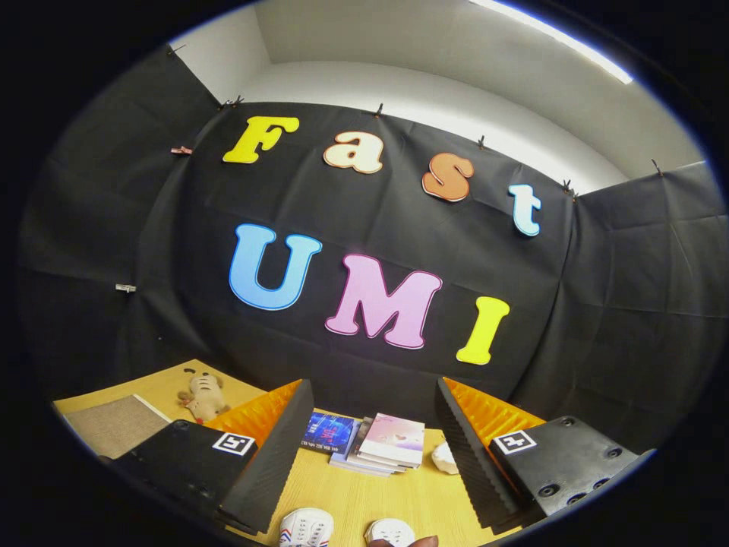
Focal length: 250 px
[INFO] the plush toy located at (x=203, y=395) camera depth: 51.0cm.
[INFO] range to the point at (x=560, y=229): 90.2cm.
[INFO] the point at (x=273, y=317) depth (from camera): 85.7cm.
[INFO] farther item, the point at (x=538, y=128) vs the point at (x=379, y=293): The point at (x=538, y=128).
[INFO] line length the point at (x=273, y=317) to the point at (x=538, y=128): 190.7cm.
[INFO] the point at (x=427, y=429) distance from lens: 68.5cm.
